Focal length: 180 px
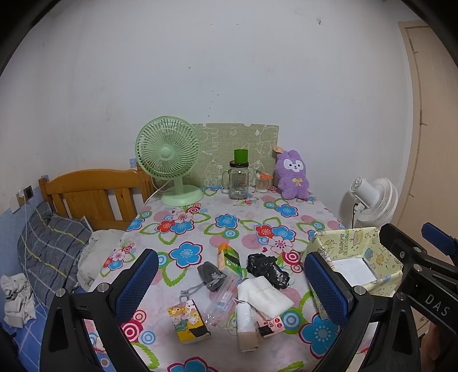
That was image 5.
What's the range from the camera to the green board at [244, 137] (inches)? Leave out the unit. 28.4
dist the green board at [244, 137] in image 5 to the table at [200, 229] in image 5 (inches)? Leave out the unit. 17.3
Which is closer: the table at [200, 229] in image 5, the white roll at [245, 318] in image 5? white roll
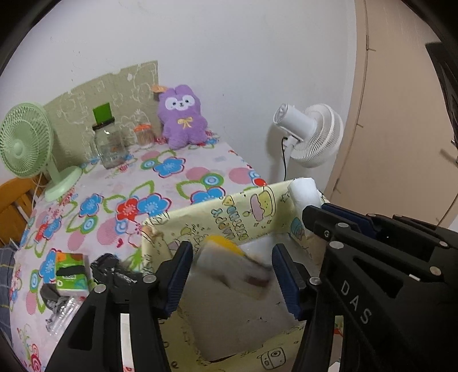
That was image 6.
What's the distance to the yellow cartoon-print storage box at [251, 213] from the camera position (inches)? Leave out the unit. 7.9
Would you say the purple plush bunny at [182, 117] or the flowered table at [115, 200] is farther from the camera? purple plush bunny
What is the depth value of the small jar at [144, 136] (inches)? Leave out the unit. 18.7
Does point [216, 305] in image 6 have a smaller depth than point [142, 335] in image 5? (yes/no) yes
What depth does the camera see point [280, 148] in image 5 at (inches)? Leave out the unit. 28.8
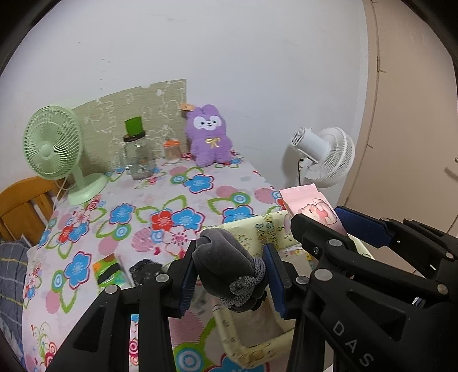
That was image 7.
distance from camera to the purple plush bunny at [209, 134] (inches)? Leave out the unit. 20.4
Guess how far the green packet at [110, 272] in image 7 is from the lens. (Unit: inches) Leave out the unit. 8.9
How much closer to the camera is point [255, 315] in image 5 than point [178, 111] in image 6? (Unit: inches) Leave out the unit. 7.7
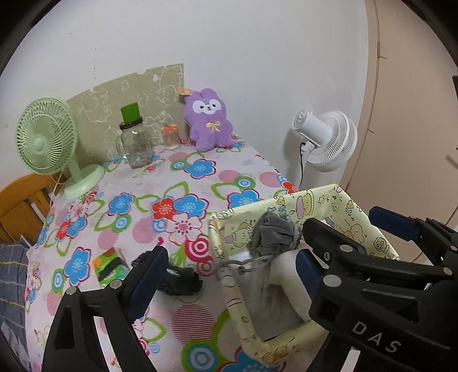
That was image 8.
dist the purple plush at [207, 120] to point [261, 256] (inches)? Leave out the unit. 16.8
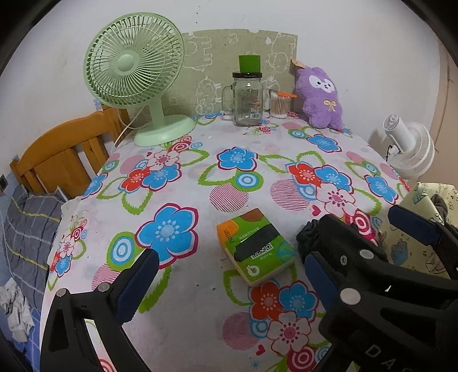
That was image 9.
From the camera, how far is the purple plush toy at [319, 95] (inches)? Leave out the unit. 15.1
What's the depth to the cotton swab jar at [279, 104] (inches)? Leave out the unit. 17.3
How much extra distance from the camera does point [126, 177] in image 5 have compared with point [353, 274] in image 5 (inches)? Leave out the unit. 16.1
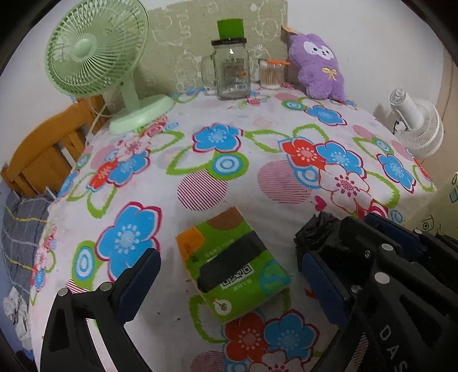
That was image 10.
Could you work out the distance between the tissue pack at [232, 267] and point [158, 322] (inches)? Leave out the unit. 3.0
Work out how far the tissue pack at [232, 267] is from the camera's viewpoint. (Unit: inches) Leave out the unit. 4.2
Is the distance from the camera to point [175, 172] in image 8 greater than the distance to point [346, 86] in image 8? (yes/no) no
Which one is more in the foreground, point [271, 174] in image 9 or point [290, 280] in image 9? point [290, 280] in image 9
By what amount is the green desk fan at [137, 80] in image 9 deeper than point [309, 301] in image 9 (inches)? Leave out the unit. 4.0
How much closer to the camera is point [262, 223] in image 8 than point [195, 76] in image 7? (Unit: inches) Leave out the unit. 11.4
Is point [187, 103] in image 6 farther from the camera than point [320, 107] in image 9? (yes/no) yes
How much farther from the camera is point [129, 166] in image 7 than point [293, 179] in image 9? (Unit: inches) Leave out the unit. 7.7
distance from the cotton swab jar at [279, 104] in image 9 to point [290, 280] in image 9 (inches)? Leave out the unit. 18.2
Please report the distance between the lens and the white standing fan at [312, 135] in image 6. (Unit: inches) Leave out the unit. 23.5
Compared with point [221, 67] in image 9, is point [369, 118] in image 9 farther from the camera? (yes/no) yes
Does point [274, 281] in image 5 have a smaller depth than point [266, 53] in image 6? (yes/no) yes
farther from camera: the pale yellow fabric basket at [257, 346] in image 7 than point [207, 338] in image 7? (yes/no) no
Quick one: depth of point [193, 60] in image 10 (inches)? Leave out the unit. 13.9
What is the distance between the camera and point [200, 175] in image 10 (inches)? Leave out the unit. 7.7
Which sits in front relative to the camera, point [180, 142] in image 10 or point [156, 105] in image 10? point [180, 142] in image 10
